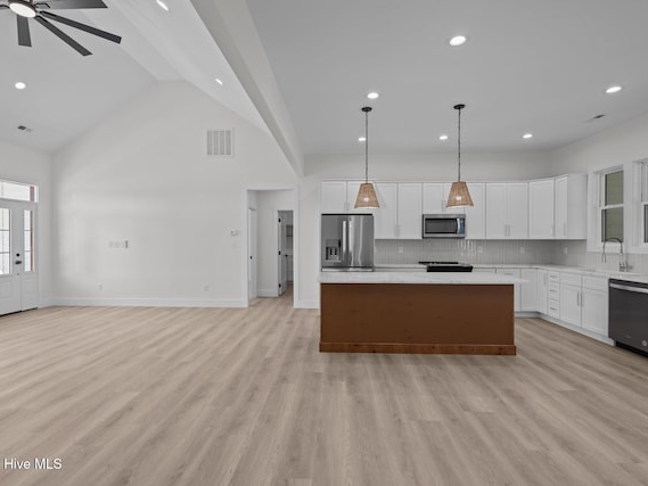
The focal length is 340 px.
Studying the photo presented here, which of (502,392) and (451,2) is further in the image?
(502,392)

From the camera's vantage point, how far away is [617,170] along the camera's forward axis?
16.5ft

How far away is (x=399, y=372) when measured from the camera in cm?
339

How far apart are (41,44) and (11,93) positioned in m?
1.09

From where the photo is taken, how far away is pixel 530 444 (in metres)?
2.20

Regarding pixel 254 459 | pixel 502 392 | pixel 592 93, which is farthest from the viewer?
pixel 592 93

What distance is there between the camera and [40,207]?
6625 mm

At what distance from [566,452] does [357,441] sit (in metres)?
1.29

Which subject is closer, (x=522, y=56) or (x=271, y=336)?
(x=522, y=56)

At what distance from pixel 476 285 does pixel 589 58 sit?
2416 mm

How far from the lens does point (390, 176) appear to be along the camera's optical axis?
6.53 metres

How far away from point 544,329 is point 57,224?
9.02 meters

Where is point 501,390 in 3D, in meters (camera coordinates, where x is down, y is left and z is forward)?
(1.29, -1.55, 2.99)

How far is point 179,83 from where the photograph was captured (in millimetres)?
6727

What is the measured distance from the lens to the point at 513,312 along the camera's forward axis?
3988 mm

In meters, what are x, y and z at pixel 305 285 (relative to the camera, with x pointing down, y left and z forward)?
(0.81, 0.35, 6.58)

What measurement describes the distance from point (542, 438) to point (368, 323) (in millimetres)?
2028

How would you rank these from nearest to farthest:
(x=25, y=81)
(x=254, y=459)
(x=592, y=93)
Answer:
(x=254, y=459)
(x=592, y=93)
(x=25, y=81)

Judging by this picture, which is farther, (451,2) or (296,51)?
(296,51)

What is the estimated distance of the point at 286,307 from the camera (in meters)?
6.70

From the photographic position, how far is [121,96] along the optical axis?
21.2ft

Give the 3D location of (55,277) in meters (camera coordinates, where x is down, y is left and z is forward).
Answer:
(0.69, 5.43, 6.87)

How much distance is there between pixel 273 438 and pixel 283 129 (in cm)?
311
